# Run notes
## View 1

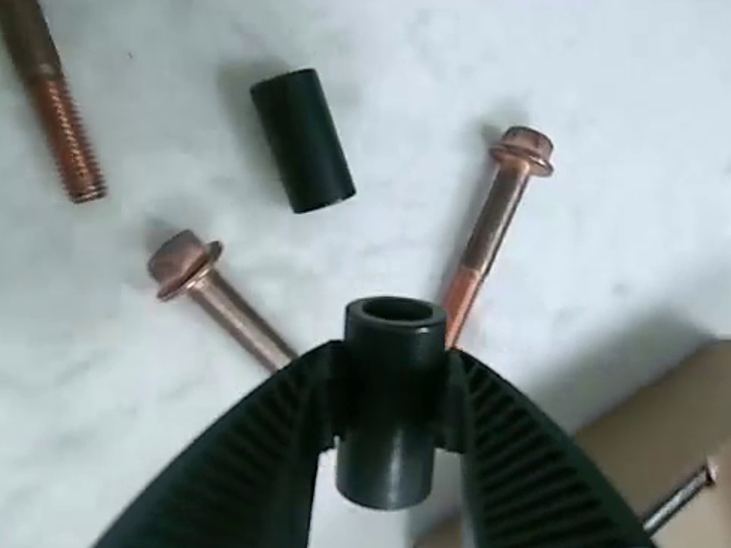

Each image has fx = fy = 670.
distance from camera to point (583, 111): 22.2 centimetres
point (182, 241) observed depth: 17.7 centimetres
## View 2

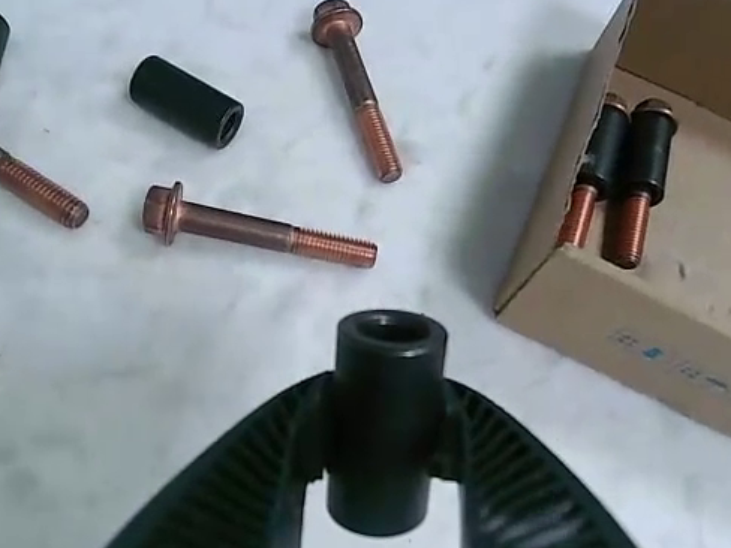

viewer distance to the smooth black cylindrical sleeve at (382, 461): 12.0 centimetres
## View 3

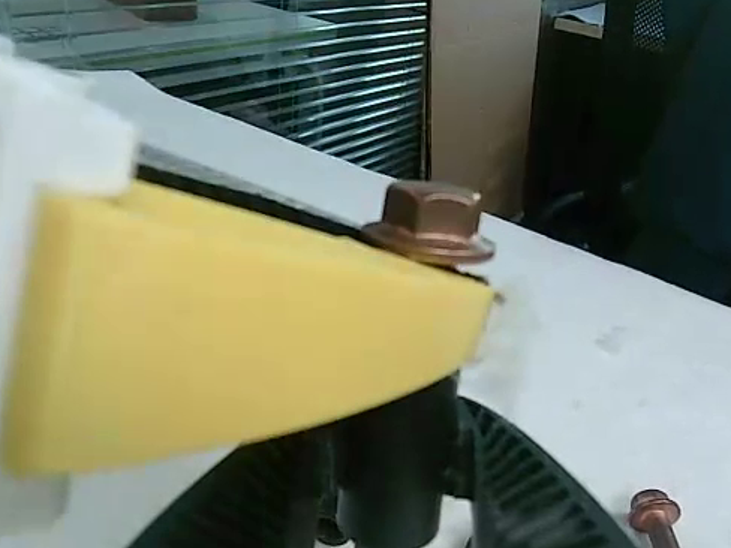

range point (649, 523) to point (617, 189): 36.6 centimetres
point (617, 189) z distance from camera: 55.3 centimetres
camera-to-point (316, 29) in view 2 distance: 25.7 centimetres
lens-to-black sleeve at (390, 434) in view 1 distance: 12.5 centimetres
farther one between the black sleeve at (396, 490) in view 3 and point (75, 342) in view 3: The black sleeve at (396, 490) in view 3
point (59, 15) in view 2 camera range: 25.7 centimetres
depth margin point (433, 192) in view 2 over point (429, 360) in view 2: 12.8 centimetres
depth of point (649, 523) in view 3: 24.4 centimetres
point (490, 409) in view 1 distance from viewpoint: 11.1 centimetres
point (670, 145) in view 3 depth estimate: 45.7 centimetres
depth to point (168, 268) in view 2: 21.5 centimetres
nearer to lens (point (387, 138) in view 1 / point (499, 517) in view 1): Point (499, 517) in view 1
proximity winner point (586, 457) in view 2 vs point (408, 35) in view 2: Point (586, 457) in view 2
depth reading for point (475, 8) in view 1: 20.9 centimetres
